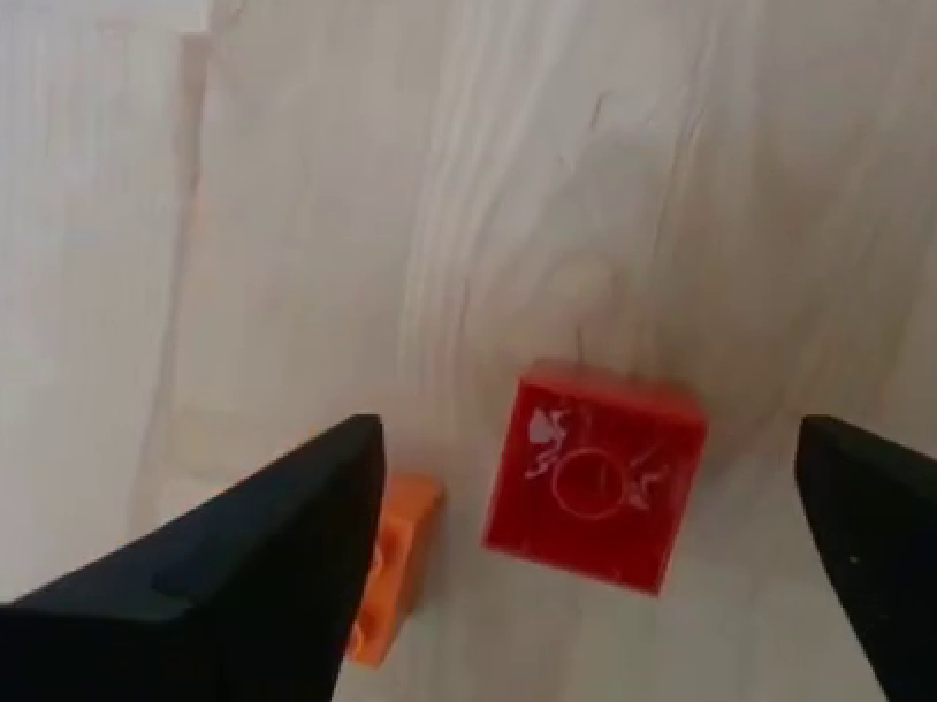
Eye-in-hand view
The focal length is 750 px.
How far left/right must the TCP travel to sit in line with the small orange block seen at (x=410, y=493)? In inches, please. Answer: left: 1.2 inches
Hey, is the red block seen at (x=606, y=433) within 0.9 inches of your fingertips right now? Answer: yes
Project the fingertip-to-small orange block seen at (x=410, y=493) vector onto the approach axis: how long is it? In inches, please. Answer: 0.9 inches
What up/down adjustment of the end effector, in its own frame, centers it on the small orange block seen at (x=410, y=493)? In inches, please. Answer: down: 0.8 inches
